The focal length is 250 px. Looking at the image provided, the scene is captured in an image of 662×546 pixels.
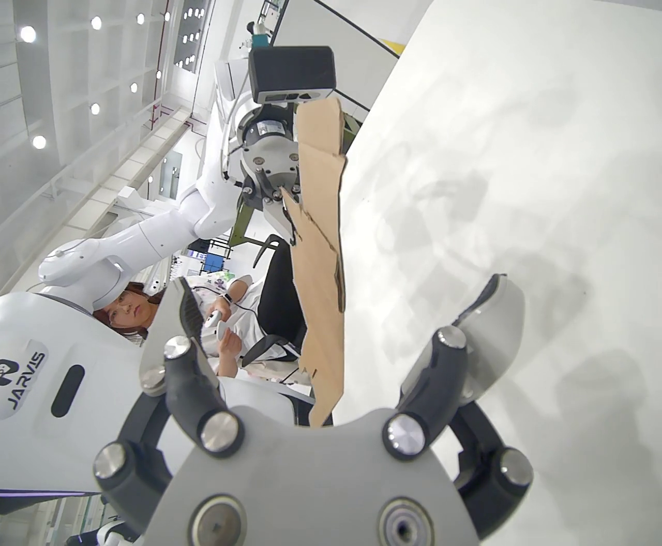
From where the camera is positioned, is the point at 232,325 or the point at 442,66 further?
the point at 232,325

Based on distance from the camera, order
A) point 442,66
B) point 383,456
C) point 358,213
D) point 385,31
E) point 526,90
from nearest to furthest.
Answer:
point 383,456 < point 526,90 < point 442,66 < point 358,213 < point 385,31

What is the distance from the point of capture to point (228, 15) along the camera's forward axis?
4.75 m

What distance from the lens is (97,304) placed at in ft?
1.55

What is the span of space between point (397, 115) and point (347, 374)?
481 mm

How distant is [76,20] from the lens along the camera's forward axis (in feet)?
10.63

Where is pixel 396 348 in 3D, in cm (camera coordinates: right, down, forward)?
(9.8, 12.4, 33.5)

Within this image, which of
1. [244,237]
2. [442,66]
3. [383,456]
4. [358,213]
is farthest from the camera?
[244,237]

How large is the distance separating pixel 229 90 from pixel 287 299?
26.14 inches

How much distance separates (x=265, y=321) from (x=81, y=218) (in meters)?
5.74

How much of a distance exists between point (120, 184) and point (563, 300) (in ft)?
22.18

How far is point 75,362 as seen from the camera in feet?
1.05

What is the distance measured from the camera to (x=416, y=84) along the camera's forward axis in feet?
1.37

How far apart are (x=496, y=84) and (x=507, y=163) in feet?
0.36

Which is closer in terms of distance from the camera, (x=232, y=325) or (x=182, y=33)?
(x=232, y=325)

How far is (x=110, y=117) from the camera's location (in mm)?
4821

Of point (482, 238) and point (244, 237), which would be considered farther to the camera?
point (244, 237)

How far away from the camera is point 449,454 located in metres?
0.23

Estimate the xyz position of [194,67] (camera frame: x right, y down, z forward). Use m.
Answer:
(-3.037, -4.416, 5.450)

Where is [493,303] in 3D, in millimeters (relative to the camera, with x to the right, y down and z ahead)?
(55, 15, 79)

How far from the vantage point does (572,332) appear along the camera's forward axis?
0.558 ft

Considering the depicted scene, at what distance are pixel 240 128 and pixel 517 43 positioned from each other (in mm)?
335

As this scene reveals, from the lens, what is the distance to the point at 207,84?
5.39 metres
